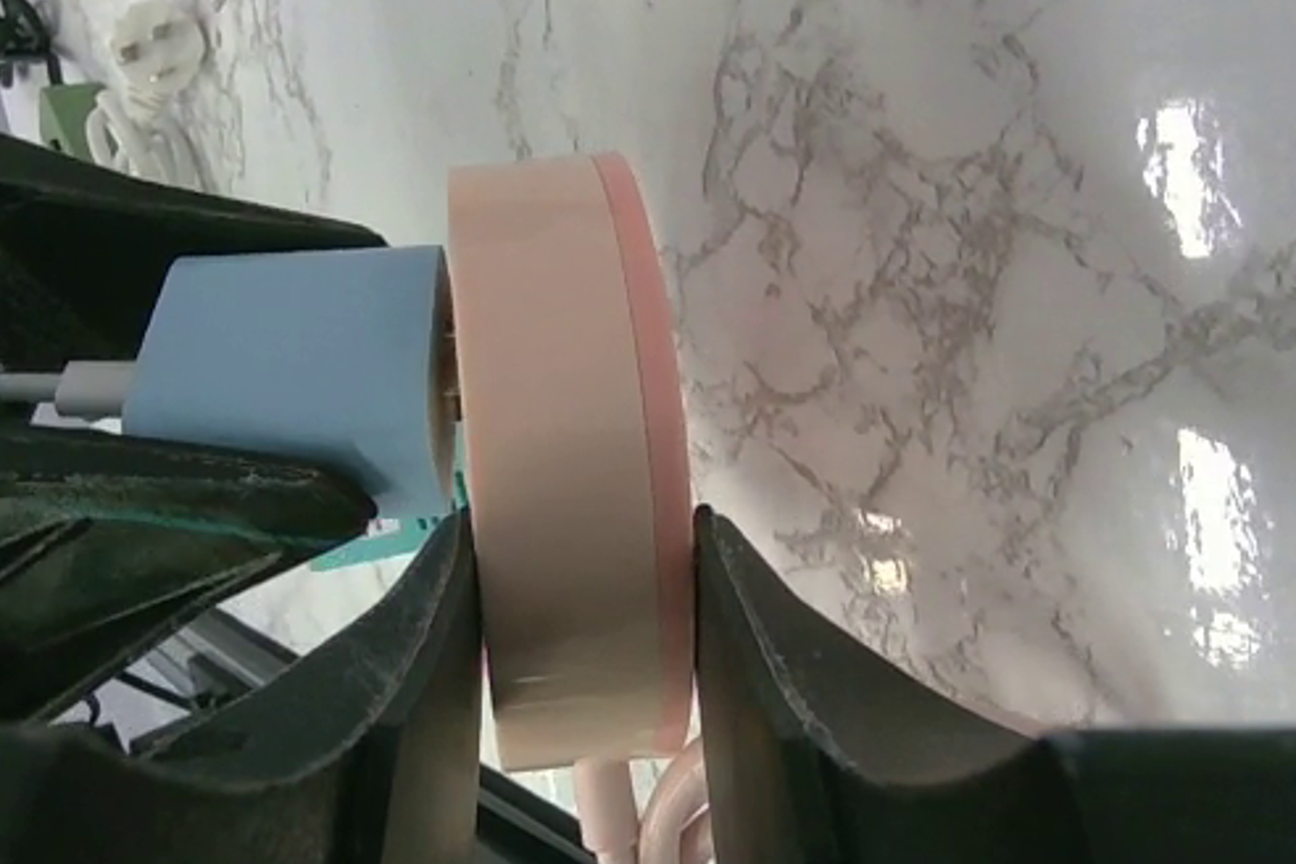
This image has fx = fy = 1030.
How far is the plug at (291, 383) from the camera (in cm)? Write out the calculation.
Physical size ≈ 4.2 cm
Opposite edges: (130, 383), (438, 383)
Size in pixels = 438 - 130 = 308 px
Depth = focal length · physical size / size in pixels = 1030 · 4.2 / 308 = 14.0 cm
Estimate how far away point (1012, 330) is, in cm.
17.1
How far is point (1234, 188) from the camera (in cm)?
14.0
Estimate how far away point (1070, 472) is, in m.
0.169
